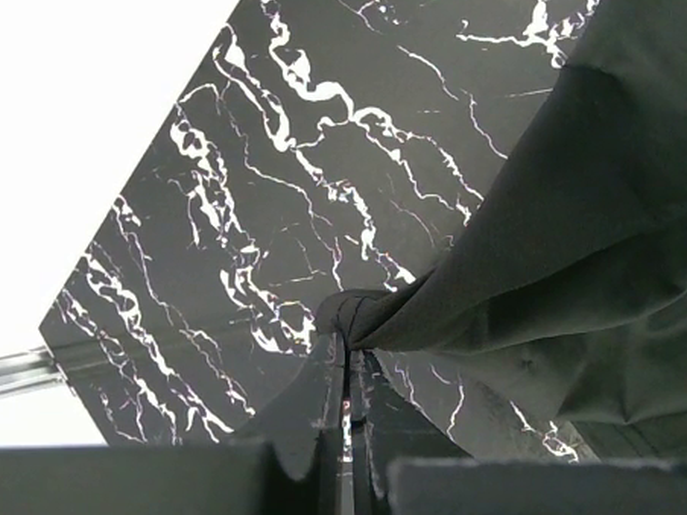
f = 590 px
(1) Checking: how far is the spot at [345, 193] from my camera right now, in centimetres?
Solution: About 40.3 cm from the camera.
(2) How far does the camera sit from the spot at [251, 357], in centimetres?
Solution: Close to 45.2 cm.
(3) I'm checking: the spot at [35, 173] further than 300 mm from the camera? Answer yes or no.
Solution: yes
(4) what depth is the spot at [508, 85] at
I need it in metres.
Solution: Around 0.343 m.
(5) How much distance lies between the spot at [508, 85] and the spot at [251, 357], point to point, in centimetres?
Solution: Roughly 26.5 cm.
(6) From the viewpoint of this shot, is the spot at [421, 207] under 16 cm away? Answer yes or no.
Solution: no
